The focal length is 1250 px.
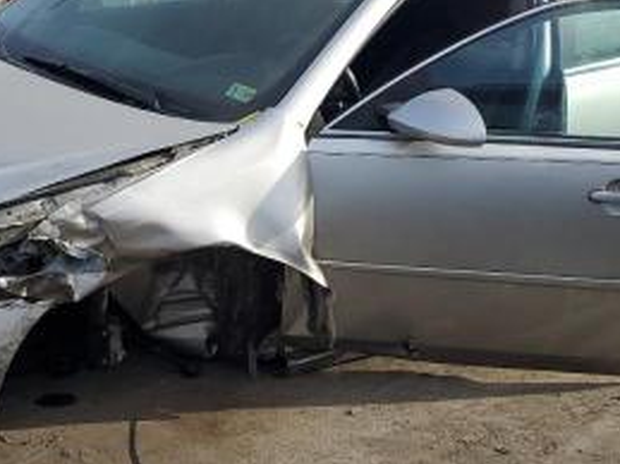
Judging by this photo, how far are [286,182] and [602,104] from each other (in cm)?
120

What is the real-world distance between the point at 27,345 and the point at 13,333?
0.55 m

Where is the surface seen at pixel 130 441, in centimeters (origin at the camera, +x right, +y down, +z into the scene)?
(-55, 65, 382)

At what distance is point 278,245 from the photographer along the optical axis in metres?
3.78

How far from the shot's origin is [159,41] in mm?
4310

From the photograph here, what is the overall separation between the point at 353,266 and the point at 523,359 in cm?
69

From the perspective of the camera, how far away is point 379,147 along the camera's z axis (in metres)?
3.90

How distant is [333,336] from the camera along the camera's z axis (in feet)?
13.2

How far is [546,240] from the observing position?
4.03 m

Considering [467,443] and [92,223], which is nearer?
[92,223]

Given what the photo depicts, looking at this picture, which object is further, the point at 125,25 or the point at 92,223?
the point at 125,25

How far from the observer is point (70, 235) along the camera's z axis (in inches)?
134

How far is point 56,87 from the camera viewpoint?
13.3ft

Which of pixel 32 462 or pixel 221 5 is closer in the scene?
pixel 32 462

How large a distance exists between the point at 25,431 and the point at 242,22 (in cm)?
157

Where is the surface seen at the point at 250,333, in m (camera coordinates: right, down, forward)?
(-0.20, 0.33, 4.10)

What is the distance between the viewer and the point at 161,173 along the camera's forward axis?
11.7 feet

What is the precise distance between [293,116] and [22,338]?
1.09 m

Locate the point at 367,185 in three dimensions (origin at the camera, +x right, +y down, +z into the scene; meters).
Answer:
(0.18, -0.14, 3.88)

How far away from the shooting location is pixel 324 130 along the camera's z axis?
3.88m

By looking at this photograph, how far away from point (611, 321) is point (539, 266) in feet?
1.04
